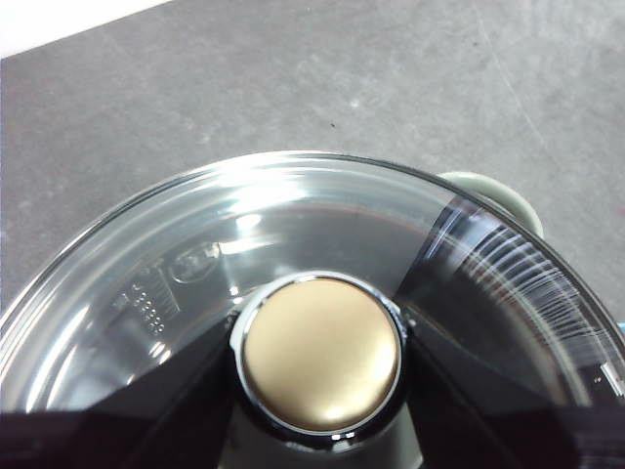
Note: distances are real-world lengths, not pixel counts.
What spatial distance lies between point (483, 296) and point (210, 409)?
14.6 centimetres

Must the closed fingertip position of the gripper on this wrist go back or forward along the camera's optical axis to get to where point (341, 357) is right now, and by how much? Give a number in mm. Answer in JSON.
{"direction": "back", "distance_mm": 29}

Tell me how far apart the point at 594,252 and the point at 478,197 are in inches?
8.55

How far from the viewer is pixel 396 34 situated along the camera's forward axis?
0.524 metres

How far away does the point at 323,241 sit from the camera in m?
0.230

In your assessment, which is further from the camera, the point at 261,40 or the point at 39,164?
the point at 261,40

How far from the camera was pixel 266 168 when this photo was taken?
22.0 centimetres

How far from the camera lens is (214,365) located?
4.17 inches

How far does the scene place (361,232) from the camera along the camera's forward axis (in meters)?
0.227

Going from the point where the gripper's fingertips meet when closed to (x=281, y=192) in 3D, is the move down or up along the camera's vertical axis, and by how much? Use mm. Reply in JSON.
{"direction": "up", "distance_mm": 48}

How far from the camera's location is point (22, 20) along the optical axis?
45.8 cm

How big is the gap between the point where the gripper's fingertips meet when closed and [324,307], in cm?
2.4

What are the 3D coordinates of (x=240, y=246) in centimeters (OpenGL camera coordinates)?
(-4.0, -0.6, -22.4)

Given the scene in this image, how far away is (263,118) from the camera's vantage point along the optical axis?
435 millimetres

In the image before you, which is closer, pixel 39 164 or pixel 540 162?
pixel 39 164

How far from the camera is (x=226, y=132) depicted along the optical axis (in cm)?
42.2

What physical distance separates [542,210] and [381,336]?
333mm

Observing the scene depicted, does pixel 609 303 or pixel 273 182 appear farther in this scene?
pixel 609 303

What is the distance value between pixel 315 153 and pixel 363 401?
0.150 metres

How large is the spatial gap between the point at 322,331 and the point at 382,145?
0.338 metres

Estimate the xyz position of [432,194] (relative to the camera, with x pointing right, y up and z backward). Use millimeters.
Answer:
(54, 20, -215)

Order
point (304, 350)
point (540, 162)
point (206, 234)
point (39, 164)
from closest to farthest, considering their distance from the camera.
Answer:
1. point (304, 350)
2. point (206, 234)
3. point (39, 164)
4. point (540, 162)

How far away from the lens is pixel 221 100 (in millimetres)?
447

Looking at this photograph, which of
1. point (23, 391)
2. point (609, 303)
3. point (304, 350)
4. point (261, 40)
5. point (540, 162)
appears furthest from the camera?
point (261, 40)

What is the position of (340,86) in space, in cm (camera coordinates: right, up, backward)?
(2.2, 15.7, -46.7)

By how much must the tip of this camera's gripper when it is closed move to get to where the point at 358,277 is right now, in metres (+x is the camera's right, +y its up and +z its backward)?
(0.021, 0.004, -0.101)

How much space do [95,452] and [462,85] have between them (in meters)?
0.491
